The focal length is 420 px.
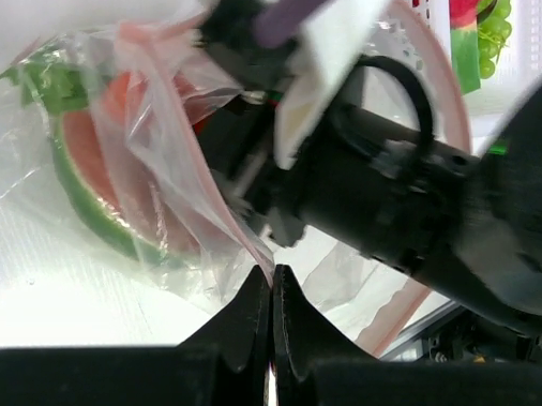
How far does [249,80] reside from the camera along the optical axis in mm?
110

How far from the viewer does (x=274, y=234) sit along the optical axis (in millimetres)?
191

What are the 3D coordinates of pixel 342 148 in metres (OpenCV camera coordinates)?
(0.027, -0.021, 0.162)

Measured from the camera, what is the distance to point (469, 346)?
1.588 feet

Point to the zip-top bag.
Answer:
(151, 195)

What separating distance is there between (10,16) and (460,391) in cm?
27.0

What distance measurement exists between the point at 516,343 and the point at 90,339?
43.0 cm

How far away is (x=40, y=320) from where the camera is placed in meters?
0.240

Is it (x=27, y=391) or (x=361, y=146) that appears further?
(x=361, y=146)

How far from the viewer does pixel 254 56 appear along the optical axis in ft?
0.333

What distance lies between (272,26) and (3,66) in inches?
7.71

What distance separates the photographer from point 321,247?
0.364 m

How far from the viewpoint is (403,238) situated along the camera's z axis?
160 millimetres

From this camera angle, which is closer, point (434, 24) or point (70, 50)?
point (70, 50)

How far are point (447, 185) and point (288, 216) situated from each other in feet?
0.208

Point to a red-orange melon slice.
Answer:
(92,168)

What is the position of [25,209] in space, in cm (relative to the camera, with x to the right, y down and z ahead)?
(-13.8, 0.4, 23.2)

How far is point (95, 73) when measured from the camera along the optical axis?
0.244 metres

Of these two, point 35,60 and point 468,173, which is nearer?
point 468,173
